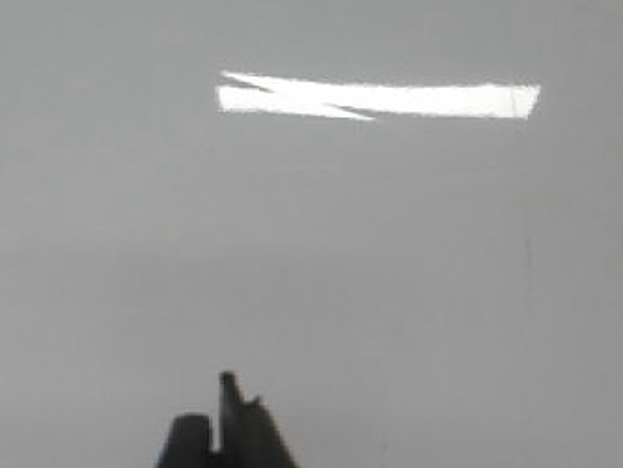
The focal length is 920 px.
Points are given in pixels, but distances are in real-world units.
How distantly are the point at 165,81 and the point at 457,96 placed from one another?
4.17 inches

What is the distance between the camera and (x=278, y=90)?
1.101 ft

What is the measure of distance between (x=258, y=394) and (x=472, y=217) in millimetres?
102

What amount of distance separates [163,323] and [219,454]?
24.2cm

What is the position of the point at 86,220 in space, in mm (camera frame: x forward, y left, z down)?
(338, 84, -5)

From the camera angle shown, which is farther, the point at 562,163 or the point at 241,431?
the point at 562,163

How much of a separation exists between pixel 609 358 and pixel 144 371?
6.64 inches

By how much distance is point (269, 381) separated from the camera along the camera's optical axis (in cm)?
34.3

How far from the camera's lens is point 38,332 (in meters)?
0.341

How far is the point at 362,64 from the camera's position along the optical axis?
1.100ft

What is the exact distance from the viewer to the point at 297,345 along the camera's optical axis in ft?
1.124

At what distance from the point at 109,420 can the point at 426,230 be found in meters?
0.139

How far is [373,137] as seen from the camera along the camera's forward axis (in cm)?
33.7

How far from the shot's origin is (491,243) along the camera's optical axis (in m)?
0.341

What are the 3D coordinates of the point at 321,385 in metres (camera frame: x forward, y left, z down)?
(0.344, -0.004, 0.056)

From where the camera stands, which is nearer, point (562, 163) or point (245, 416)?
point (245, 416)

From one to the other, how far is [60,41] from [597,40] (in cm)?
19.2

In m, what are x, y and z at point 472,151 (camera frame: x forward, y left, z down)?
(0.339, -0.057, -0.029)

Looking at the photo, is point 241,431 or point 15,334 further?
point 15,334

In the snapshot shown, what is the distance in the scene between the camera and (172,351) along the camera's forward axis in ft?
1.122

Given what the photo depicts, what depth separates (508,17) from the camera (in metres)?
0.335
